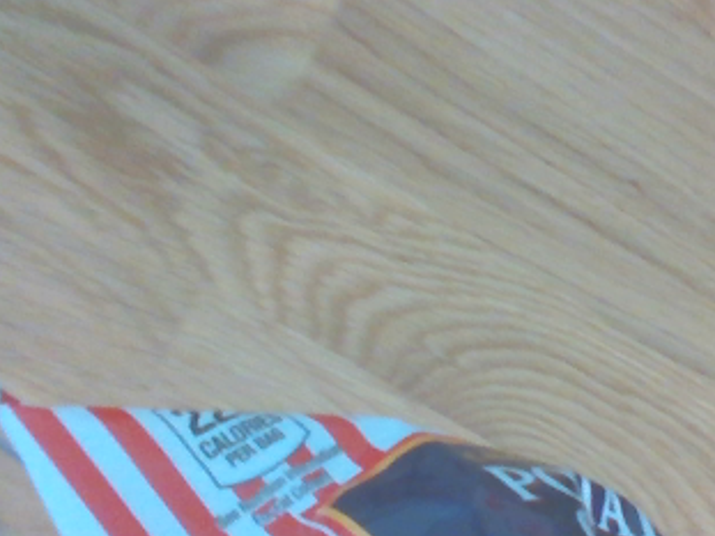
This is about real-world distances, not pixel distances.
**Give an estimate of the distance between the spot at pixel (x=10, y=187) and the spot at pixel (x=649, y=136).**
~194 mm

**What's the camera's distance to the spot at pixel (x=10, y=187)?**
~355 mm

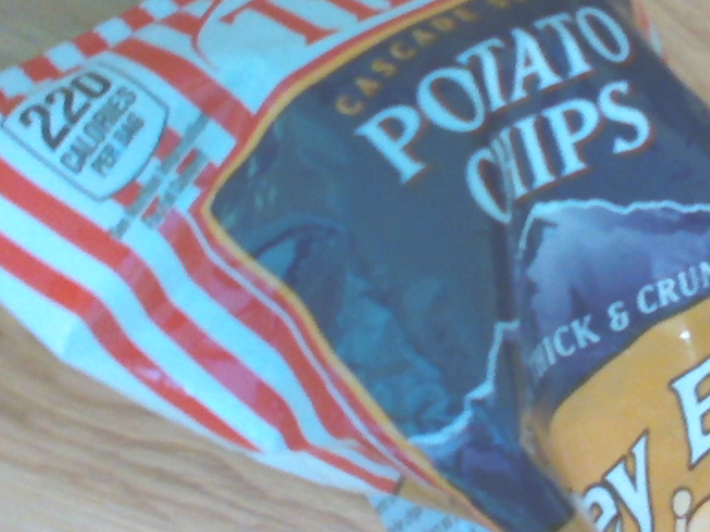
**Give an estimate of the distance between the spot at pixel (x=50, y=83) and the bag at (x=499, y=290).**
~79 mm

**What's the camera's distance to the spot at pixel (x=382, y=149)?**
~159 mm

